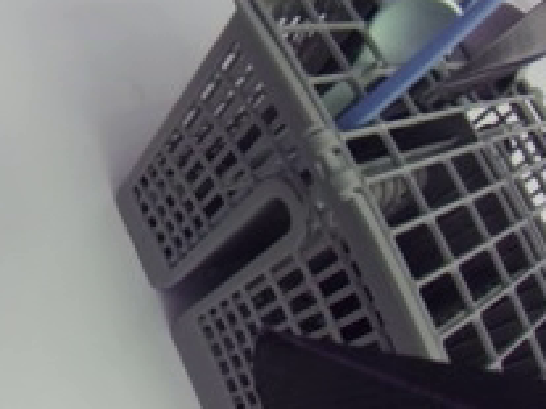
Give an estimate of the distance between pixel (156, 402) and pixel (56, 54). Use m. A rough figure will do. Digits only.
0.17
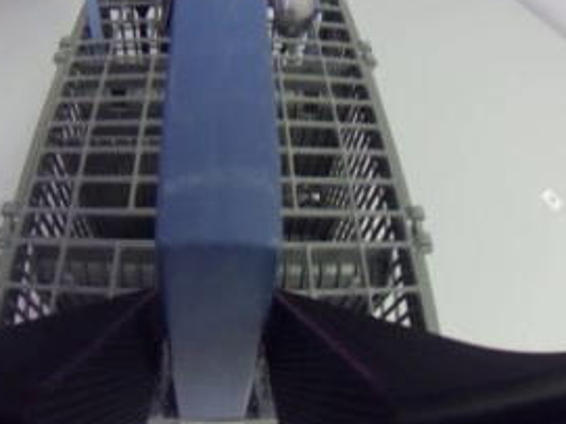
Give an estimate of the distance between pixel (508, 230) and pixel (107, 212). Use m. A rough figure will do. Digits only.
0.29
